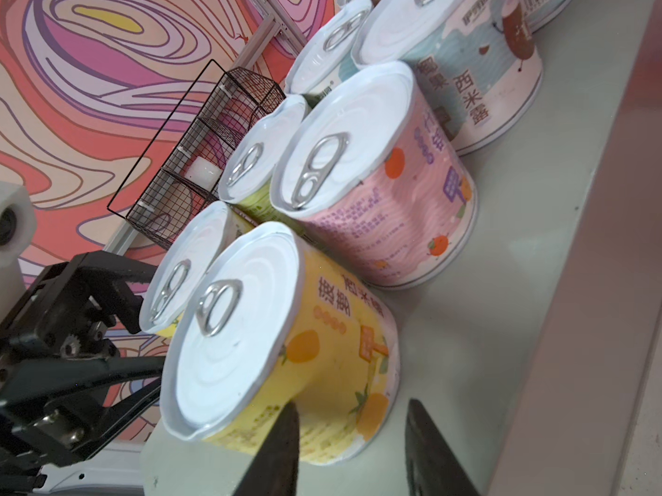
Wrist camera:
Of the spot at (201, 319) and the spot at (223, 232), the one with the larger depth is the spot at (223, 232).
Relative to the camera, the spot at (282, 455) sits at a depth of 2.9 in.
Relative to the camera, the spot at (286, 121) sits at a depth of 7.4 in.
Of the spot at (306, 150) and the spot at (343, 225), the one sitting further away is the spot at (306, 150).
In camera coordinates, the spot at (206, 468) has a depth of 7.2 in.
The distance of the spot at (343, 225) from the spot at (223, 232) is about 3.0 in.
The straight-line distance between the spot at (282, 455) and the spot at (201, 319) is 2.7 in.
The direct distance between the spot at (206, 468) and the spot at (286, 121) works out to 7.5 in.
